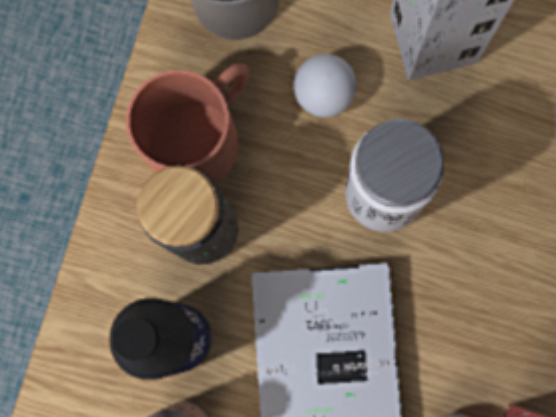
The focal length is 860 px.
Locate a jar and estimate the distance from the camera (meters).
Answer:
[394, 175], 0.649 meters

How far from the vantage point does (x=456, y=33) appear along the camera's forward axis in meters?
0.70

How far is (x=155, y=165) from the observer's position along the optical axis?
28.15 inches

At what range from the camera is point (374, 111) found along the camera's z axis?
80.7cm

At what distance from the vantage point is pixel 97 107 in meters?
1.48

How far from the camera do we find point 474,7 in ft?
2.13

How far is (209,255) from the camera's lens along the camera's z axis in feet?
2.40

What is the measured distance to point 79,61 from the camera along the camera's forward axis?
149.3 centimetres

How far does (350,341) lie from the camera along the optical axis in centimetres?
74.6
